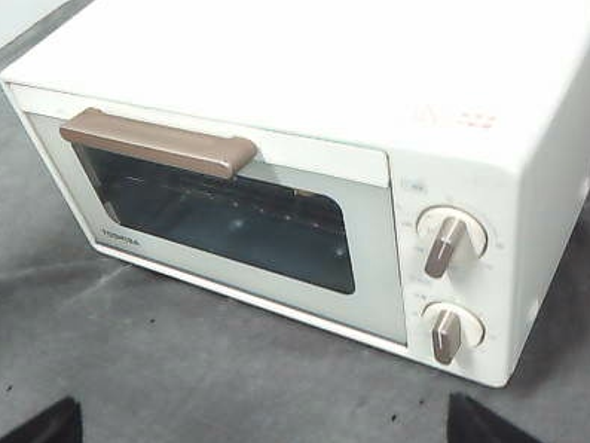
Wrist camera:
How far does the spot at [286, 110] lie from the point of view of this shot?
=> around 368 mm
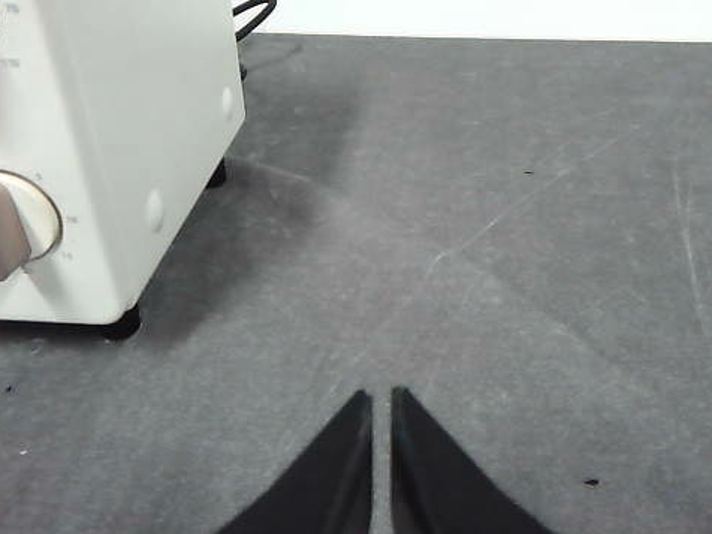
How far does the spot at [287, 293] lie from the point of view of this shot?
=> around 335 mm
